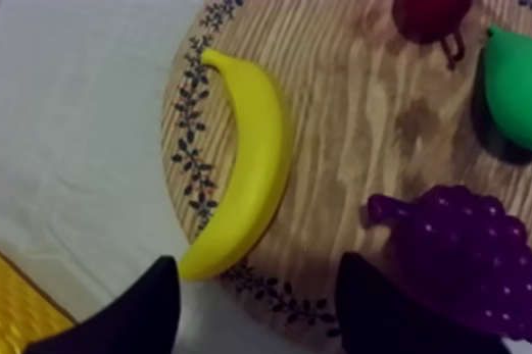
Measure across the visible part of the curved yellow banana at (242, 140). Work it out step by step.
Real size ≈ 13.4 cm
Edge pixels: (229, 266), (251, 63)
Size in pixels = √((251 - 229)² + (266 - 63)²) = 204 px
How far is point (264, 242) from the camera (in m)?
0.265
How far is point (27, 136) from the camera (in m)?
0.346
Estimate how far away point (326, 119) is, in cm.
26.8
